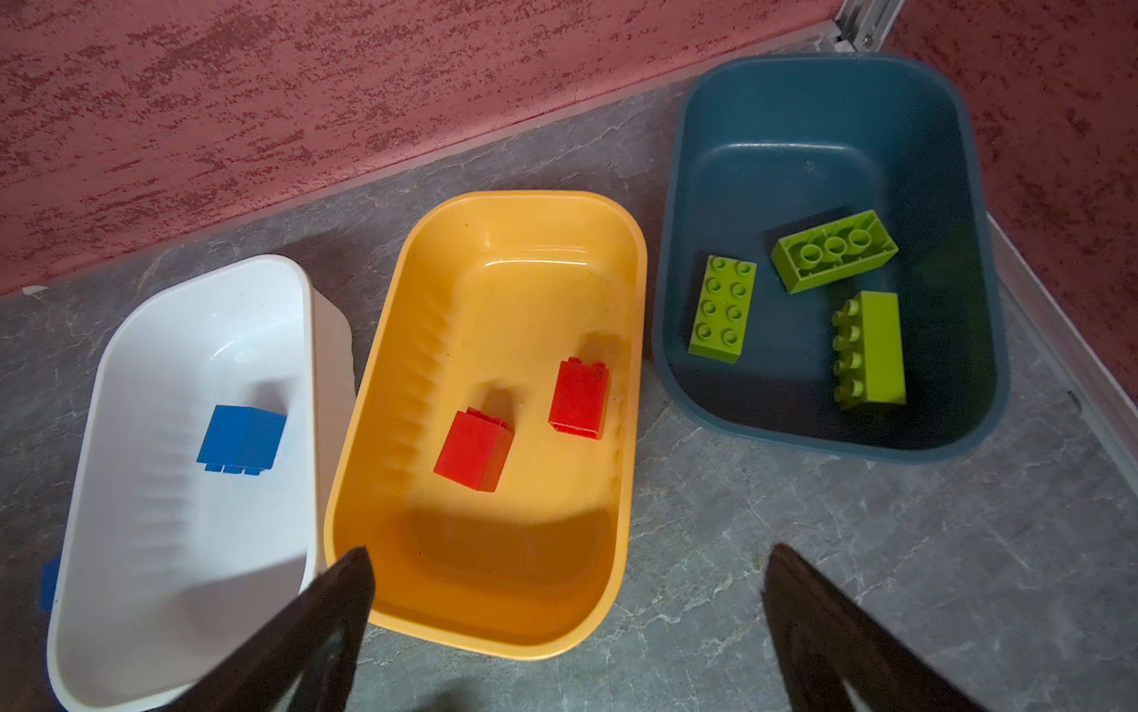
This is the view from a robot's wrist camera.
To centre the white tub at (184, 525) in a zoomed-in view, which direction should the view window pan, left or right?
Left.
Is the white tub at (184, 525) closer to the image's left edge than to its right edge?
Yes.
